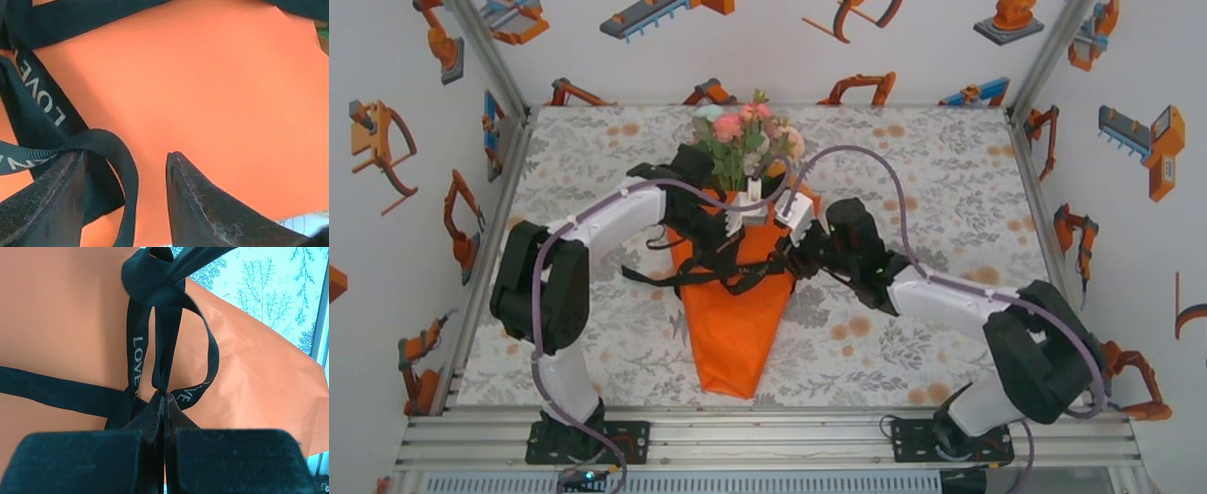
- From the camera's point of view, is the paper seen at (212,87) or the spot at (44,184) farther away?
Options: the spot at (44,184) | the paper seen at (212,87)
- the paper seen at (212,87)
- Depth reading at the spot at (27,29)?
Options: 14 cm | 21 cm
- 21 cm
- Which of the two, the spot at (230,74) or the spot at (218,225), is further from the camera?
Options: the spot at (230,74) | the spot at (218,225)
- the spot at (230,74)
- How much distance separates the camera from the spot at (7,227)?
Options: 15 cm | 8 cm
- 8 cm
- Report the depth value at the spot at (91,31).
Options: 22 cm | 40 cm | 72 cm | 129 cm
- 22 cm
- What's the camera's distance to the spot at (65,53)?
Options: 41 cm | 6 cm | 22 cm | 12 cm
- 22 cm
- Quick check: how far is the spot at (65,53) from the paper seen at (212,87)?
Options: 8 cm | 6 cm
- 8 cm
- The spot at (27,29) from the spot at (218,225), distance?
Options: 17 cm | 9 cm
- 17 cm
